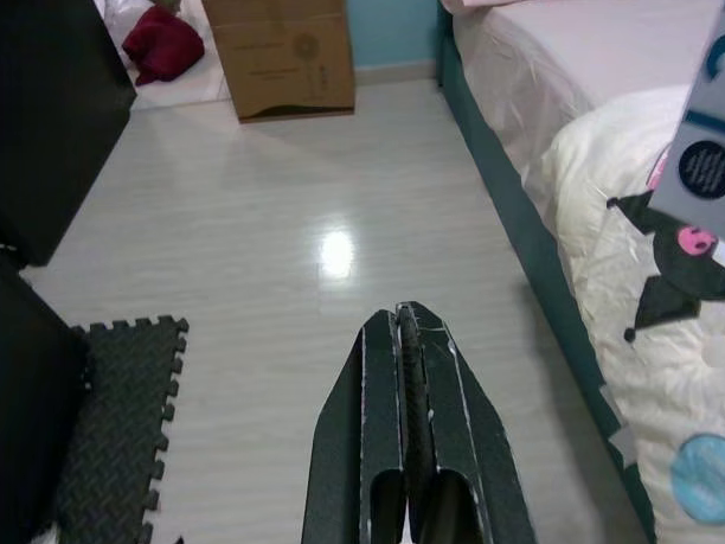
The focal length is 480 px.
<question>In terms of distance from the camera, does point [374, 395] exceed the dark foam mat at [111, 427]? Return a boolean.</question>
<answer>False</answer>
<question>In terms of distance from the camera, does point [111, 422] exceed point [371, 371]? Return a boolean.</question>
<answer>True</answer>
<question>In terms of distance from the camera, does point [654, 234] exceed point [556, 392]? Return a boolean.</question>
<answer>False</answer>
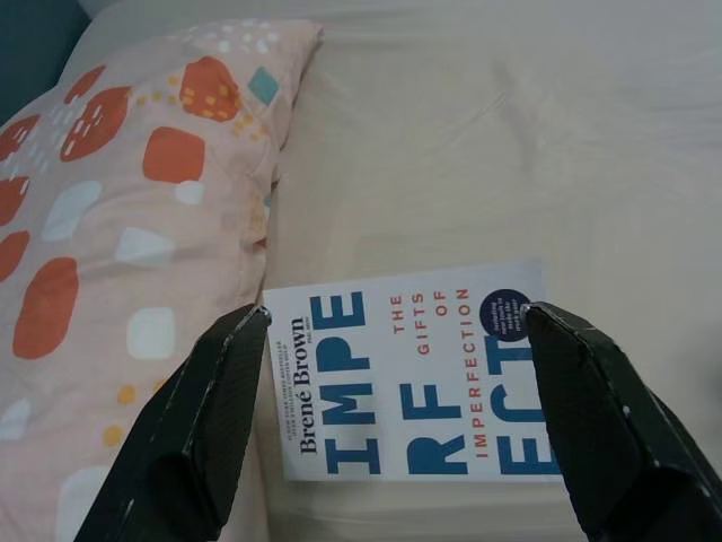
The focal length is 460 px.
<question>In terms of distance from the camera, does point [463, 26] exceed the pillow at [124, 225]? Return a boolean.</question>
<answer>True</answer>
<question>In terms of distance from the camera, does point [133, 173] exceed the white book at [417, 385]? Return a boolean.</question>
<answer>True</answer>
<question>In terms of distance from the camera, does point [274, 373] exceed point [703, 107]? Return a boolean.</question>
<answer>False</answer>
